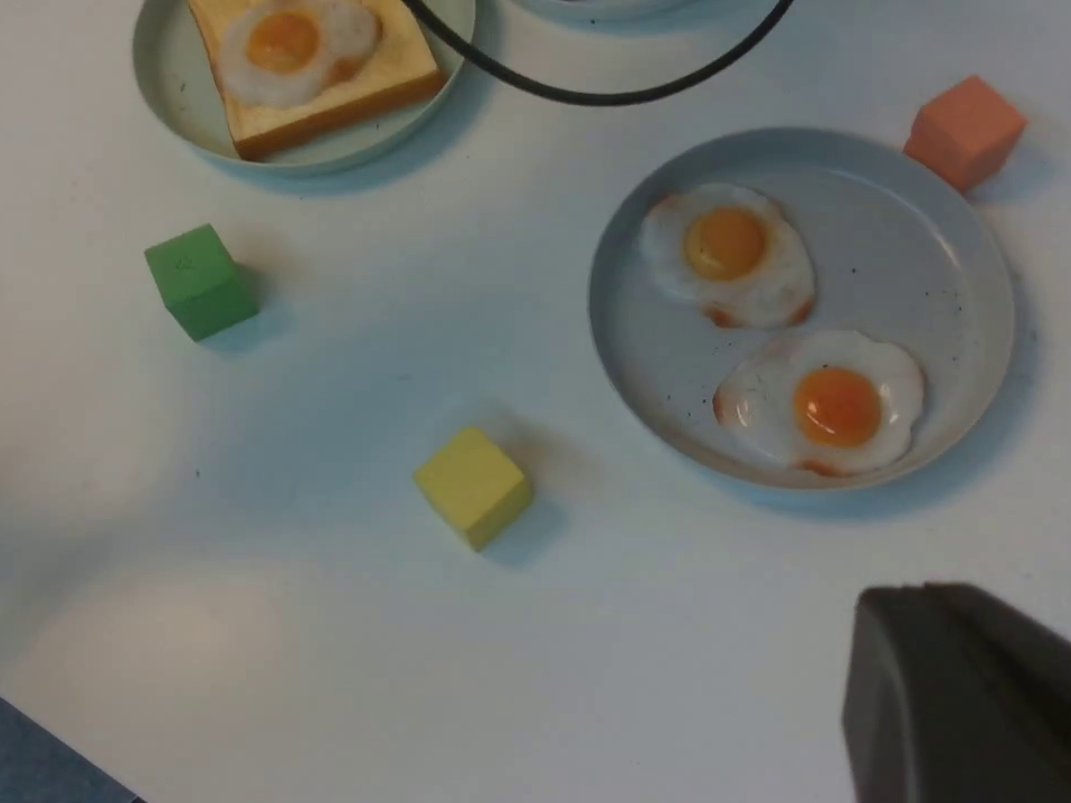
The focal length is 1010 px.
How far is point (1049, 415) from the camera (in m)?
0.48
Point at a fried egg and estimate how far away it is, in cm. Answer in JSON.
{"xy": [300, 40], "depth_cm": 54.9}
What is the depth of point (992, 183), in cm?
53.1
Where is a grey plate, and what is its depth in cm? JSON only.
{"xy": [911, 273], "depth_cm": 50.9}
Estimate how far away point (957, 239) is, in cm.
50.9
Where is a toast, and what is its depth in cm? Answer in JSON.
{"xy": [399, 79], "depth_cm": 54.5}
